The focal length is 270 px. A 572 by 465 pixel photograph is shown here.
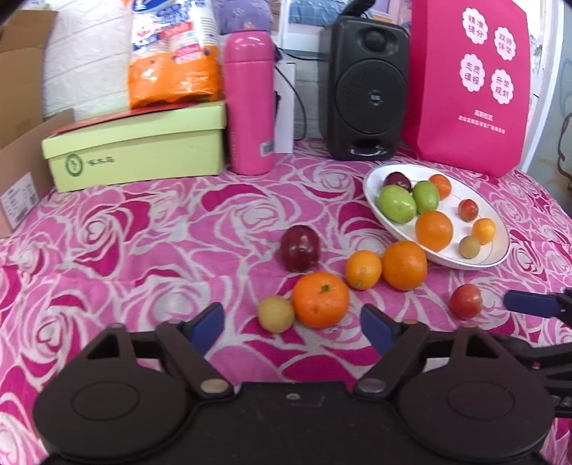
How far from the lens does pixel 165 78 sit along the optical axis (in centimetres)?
27.1

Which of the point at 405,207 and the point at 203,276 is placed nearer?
the point at 203,276

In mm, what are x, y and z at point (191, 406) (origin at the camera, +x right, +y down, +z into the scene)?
(-24, 38, 51)

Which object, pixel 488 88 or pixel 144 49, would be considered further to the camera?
pixel 488 88

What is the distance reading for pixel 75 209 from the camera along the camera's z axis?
0.261 m

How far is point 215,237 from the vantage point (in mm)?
241

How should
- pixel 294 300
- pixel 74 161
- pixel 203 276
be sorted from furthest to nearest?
1. pixel 74 161
2. pixel 203 276
3. pixel 294 300

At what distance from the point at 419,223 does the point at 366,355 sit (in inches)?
5.71

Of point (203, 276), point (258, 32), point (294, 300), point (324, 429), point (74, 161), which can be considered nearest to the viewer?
point (324, 429)

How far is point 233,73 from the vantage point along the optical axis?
26.1 cm

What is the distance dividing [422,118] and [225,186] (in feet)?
1.037

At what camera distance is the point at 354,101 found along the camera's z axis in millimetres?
324

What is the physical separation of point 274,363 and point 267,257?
9.4 centimetres

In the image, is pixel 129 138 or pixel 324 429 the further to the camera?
pixel 129 138

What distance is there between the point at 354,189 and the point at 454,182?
0.164 metres

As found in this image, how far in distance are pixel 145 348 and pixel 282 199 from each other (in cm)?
23.7

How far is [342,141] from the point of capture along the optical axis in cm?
36.9

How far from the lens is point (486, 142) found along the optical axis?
0.380 meters

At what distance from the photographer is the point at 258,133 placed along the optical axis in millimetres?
314

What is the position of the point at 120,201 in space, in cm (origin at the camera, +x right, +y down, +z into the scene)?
(-21.5, -5.4, 27.6)

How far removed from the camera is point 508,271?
0.241 meters

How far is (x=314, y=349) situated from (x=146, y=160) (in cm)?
29.9

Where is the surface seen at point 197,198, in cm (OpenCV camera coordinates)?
(-10.9, -5.3, 28.7)
